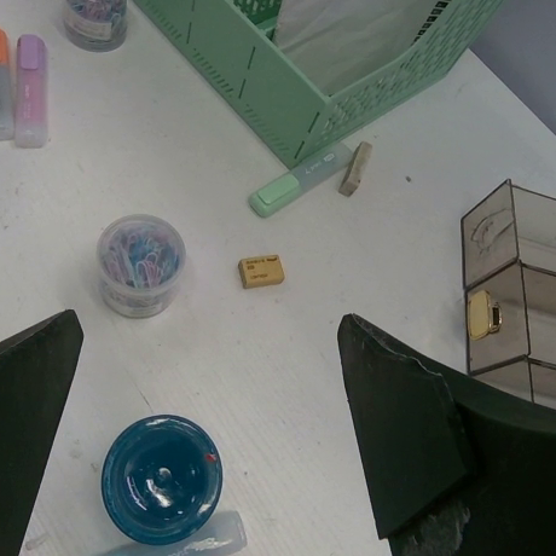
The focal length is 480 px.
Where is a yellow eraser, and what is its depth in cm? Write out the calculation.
Location: (261, 271)
Edges: (241, 274), (281, 268)
Span in the image = sqrt((281 - 241)^2 + (274 - 268)^2) = 40 px
Real span ≈ 3.4 cm
Depth = focal length * real span / span in the image = 480 * 3.4 / 40 = 40.8 cm
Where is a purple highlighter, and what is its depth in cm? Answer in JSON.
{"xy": [30, 48], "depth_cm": 41.6}
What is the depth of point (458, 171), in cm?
48.4
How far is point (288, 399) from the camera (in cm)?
35.0
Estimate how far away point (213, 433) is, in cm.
33.0
